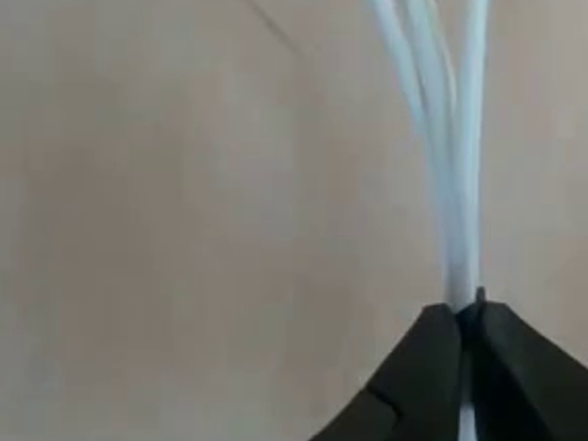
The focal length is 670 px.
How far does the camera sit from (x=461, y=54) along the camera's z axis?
14.4cm

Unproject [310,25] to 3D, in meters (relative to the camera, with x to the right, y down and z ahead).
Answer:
(0.004, -0.040, 0.137)

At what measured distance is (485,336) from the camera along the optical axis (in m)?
0.087

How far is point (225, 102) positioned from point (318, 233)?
0.033 meters

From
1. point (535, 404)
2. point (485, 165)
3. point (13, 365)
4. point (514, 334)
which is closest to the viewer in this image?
point (535, 404)

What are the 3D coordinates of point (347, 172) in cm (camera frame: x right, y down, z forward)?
(1.2, -1.0, 14.2)

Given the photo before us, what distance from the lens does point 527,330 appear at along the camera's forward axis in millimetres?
88

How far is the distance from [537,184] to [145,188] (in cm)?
8.9

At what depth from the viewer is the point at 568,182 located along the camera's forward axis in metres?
0.157

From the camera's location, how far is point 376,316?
14.7cm

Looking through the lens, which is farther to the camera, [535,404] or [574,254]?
[574,254]

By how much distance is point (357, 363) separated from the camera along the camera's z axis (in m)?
0.147

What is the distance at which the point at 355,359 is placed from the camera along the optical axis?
0.147m

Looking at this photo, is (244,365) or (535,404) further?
(244,365)

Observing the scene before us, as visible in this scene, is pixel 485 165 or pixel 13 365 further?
pixel 485 165

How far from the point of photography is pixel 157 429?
0.450ft

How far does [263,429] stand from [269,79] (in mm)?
73

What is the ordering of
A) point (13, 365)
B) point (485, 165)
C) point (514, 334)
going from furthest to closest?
point (485, 165) → point (13, 365) → point (514, 334)

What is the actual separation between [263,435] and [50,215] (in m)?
0.061

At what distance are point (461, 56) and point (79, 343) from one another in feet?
0.320

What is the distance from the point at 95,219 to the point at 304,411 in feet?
0.191

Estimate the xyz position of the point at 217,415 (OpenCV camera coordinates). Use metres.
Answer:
(-0.015, 0.040, 0.140)

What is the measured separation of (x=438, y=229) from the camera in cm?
14.7
